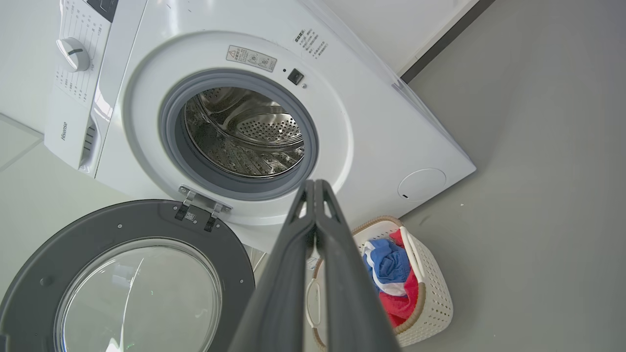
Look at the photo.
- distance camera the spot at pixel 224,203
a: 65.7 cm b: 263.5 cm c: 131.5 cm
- a
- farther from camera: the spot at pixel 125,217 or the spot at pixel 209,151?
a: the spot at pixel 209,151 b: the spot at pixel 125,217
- a
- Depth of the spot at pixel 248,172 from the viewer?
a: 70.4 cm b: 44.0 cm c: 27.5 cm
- a
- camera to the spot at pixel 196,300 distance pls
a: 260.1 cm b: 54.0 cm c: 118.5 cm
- b
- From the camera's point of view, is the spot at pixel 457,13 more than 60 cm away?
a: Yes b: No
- a
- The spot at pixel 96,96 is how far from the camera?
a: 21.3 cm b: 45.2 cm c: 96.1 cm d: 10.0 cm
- b
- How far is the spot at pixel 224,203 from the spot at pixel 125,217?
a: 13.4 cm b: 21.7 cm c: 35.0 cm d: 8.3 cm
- b
